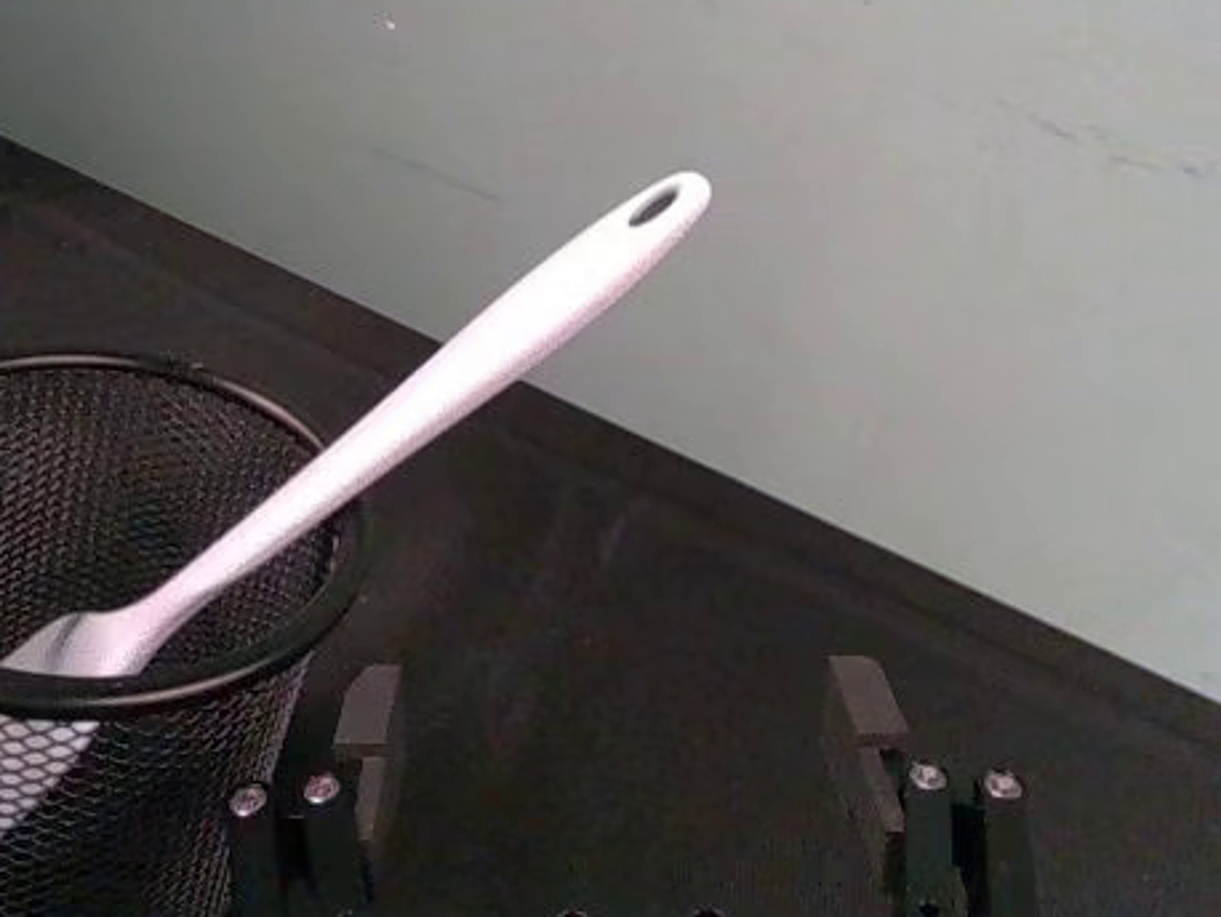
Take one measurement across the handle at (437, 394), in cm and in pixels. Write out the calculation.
Physical size ~ 13.4 cm
Edge pixels: (156, 620), (705, 181)
Size in the image = sqrt((705 - 156)**2 + (620 - 181)**2) = 703 px
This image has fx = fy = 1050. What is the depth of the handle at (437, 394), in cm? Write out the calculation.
Depth = focal length * physical size / size in the image = 1050 * 13.4 / 703 = 20.0 cm
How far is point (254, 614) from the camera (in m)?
0.214
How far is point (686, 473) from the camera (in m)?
0.425
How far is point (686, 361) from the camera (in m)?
0.771
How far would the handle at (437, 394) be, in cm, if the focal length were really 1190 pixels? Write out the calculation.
Depth = focal length * physical size / size in the image = 1190 * 13.4 / 703 = 22.7 cm
